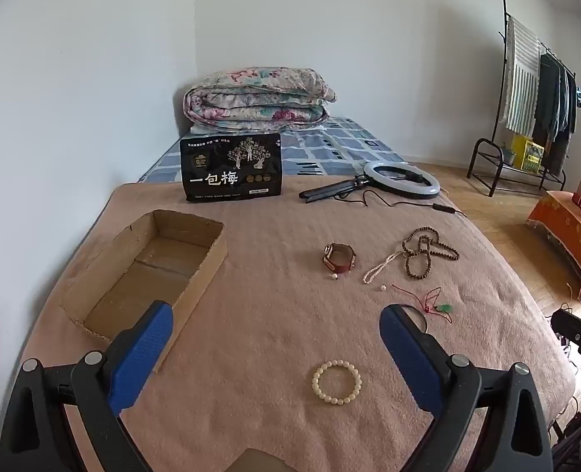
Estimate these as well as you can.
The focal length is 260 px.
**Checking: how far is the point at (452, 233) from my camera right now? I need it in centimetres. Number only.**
52.2

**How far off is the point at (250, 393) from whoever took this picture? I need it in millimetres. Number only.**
253

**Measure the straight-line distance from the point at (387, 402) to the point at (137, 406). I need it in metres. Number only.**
0.295

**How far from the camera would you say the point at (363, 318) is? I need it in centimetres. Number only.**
34.3

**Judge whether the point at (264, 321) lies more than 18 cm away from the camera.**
yes

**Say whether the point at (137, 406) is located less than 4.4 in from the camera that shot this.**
no

